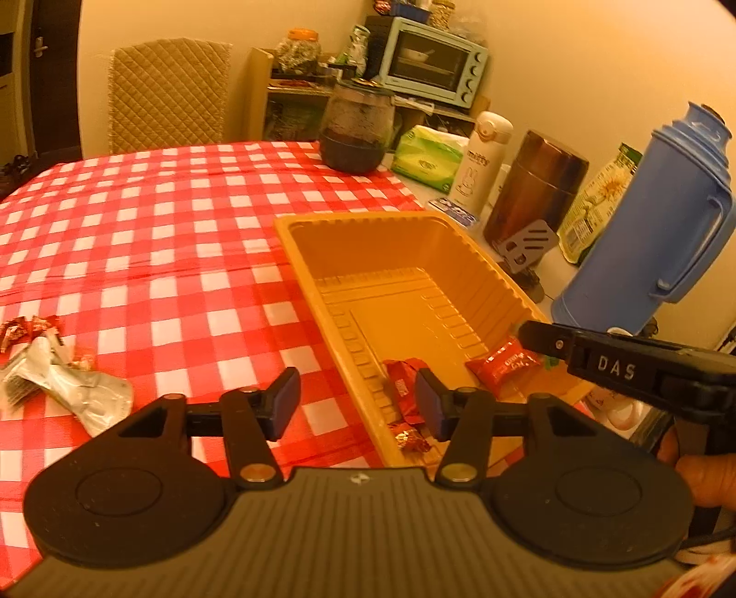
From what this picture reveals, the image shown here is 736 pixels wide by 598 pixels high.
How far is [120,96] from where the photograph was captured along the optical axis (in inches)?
31.12

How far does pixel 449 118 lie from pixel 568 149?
98.6 cm

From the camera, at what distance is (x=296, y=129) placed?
4.403 ft

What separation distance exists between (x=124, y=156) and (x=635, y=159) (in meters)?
0.976

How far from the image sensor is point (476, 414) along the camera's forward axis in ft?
0.277

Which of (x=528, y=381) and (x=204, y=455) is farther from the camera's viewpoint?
(x=528, y=381)

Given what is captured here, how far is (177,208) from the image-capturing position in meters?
0.412

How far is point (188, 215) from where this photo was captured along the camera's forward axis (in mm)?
405

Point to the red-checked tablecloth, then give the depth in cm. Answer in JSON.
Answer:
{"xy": [137, 239], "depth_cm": 35.1}

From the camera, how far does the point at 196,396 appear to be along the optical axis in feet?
0.779

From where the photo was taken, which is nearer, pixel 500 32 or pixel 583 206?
pixel 583 206

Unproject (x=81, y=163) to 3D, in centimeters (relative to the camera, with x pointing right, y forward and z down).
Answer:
(-52.6, 46.2, -24.2)

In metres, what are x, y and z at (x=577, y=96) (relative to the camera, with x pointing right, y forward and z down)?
(0.720, 0.820, -0.633)

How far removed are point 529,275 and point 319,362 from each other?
343 millimetres

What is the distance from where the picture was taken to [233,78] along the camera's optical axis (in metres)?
1.104

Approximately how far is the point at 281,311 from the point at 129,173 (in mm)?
402

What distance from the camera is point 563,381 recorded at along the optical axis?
0.881 feet
